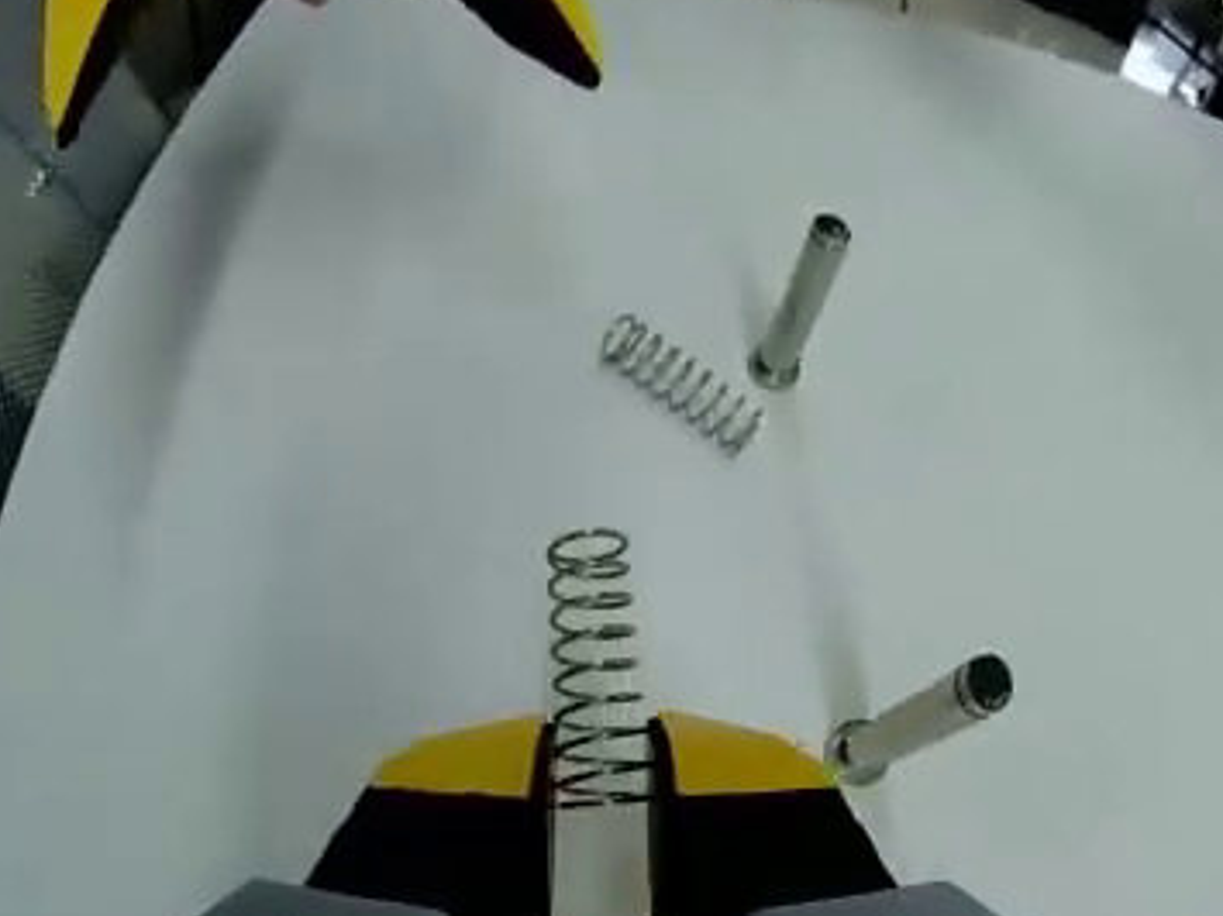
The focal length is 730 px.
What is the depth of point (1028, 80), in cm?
46.4
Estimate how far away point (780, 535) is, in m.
0.193
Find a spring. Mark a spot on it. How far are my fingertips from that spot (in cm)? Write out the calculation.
Where the fingertips would meet: pixel (597, 737), depth ≈ 12.5 cm
Spring: pixel (659, 366), depth ≈ 22.0 cm
Forward = object depth - fingertip depth = 22.0 - 12.5 = 9.5 cm
Right of the fingertips ≈ 2.1 cm
Down from the fingertips ≈ -7.3 cm
Total distance = sqrt(forward^2 + right^2 + down^2) = sqrt(9.5^2 + 2.1^2 + (-7.3)^2) = 12.2 cm
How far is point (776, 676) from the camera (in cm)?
16.7
